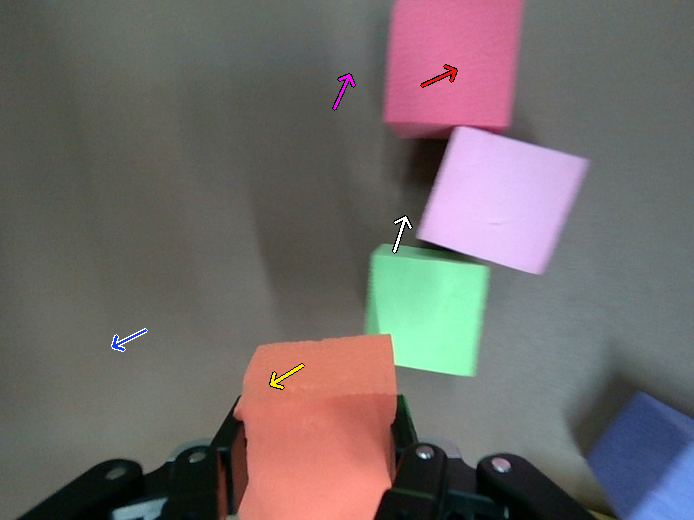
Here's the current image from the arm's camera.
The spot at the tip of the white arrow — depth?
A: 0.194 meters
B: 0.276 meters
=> B
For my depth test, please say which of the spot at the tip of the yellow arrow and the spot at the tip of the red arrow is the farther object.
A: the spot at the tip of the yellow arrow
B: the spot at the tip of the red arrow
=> B
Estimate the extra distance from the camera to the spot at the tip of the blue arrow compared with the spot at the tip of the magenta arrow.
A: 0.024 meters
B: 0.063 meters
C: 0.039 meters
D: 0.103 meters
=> B
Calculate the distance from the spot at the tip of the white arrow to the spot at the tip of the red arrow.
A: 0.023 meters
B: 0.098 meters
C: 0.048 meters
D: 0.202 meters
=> B
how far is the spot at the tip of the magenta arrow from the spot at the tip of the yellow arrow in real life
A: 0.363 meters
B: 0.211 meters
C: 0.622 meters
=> B
